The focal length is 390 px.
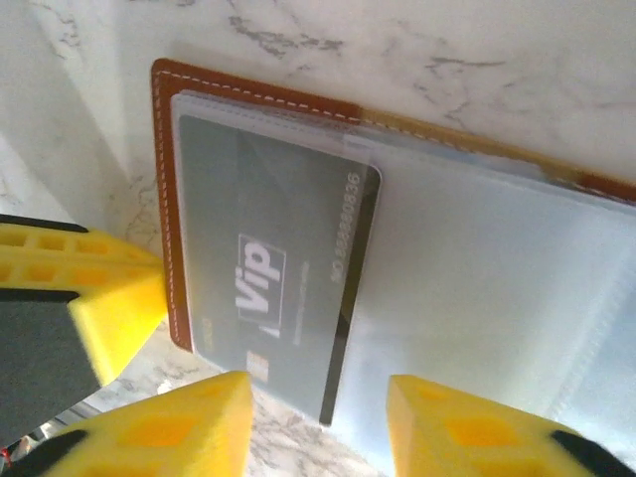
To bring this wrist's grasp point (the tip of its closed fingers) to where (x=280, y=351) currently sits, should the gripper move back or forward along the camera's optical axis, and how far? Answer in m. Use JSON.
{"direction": "forward", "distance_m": 0.024}

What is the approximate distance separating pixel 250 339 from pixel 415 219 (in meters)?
0.07

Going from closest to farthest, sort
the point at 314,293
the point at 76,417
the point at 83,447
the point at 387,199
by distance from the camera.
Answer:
the point at 83,447 → the point at 387,199 → the point at 314,293 → the point at 76,417

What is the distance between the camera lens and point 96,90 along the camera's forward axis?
0.12 m

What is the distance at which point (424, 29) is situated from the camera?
7.4 centimetres

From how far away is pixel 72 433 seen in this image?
63 millimetres

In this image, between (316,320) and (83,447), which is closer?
(83,447)

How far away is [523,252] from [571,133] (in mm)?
23

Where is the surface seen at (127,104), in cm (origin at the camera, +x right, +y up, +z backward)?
(-5.9, 4.2, -12.0)

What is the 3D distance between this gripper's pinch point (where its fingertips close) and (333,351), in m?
0.02

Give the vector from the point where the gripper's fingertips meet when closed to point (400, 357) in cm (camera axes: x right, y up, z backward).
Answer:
(2.0, 0.7, -0.4)

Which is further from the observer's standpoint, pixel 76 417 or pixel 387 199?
pixel 76 417

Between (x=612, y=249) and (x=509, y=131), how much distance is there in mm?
27

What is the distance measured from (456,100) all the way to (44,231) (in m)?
0.14

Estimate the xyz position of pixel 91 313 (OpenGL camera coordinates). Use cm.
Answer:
(-6.6, -2.1, -11.3)

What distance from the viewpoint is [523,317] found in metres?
0.08

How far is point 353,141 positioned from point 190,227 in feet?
0.19

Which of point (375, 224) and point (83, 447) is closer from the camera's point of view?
point (83, 447)

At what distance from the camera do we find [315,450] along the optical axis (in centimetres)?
15.3

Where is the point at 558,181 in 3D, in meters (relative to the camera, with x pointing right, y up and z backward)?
(0.044, 0.011, -0.071)

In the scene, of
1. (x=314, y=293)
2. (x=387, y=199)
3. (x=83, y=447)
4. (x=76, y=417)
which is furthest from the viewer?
(x=76, y=417)

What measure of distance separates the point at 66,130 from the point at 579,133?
15.7 centimetres

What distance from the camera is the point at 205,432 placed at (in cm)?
6.3

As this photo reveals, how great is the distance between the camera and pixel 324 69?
8.6 cm

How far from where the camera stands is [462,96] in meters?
0.08

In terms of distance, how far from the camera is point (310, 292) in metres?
0.10

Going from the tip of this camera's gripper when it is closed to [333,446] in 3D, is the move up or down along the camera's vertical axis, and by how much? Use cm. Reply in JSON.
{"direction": "down", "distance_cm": 4.1}
